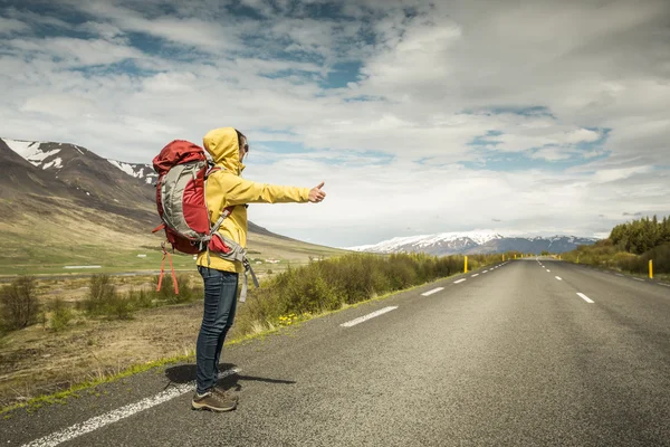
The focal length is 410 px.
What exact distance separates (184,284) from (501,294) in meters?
19.4

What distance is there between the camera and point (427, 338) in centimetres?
564

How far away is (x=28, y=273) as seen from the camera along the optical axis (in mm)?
58281

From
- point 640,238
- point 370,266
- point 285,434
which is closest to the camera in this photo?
point 285,434

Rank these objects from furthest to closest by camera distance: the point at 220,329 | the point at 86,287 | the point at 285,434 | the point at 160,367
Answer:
the point at 86,287 → the point at 160,367 → the point at 220,329 → the point at 285,434

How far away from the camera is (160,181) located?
3119 mm

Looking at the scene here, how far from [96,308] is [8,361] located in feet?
28.8

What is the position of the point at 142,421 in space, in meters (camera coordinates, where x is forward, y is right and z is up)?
(2.89, -1.37, -1.41)

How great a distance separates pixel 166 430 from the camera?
2.77 m

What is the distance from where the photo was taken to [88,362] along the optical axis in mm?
10352

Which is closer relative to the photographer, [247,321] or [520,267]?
[247,321]

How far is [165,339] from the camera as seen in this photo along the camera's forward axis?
42.3ft

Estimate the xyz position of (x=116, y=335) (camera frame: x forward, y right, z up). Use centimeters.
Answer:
(1393, -748, -384)

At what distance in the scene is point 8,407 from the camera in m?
3.31

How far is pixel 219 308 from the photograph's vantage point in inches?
127

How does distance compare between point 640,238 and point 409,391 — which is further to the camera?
point 640,238

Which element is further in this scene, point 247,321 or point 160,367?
point 247,321

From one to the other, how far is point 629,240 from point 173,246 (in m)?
75.0

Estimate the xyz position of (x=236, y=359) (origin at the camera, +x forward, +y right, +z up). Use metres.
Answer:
(4.59, -1.12, -1.53)

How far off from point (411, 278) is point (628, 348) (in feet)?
39.7

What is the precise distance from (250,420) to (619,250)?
70.8 meters

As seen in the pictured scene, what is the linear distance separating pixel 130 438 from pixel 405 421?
1853 millimetres

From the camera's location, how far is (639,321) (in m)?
7.12
